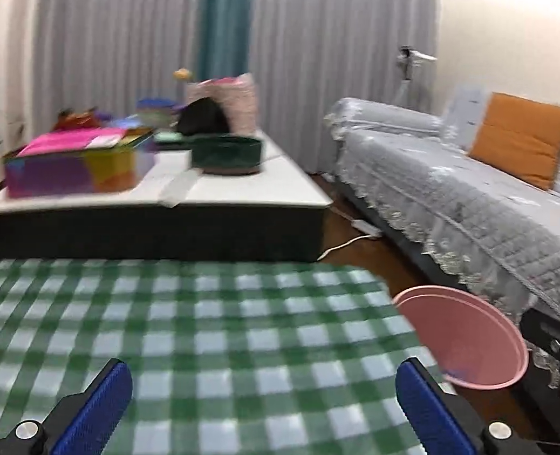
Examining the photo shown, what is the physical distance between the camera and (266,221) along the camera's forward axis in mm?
475

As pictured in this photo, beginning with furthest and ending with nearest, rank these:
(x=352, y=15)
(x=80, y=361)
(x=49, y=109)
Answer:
(x=352, y=15) > (x=49, y=109) > (x=80, y=361)

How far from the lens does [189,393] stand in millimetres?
269

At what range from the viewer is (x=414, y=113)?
73.92 inches

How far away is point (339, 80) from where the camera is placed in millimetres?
2215

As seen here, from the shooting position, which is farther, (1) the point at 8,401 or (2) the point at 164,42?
(2) the point at 164,42

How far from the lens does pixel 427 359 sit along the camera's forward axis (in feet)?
1.09

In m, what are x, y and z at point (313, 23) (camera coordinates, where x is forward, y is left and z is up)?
(2.017, -0.245, 1.446)

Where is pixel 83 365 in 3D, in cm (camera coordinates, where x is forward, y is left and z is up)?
(27.5, 20.1, -13.6)

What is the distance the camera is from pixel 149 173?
0.58 m

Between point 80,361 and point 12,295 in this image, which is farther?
point 12,295

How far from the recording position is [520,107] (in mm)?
1182

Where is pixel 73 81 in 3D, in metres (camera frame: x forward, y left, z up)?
(1.824, 1.400, 1.069)

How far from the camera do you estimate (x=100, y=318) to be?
13.64 inches

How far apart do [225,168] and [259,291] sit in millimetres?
242

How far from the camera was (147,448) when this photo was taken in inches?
8.17

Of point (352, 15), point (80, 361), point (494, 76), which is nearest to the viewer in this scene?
point (80, 361)

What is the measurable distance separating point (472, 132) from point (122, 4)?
233.8cm

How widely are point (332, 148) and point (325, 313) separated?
2142 millimetres

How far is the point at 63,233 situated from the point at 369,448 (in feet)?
1.59

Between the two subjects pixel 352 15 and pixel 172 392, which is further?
pixel 352 15

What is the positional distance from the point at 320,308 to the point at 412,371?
0.32m

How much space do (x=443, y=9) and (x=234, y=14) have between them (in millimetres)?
1572
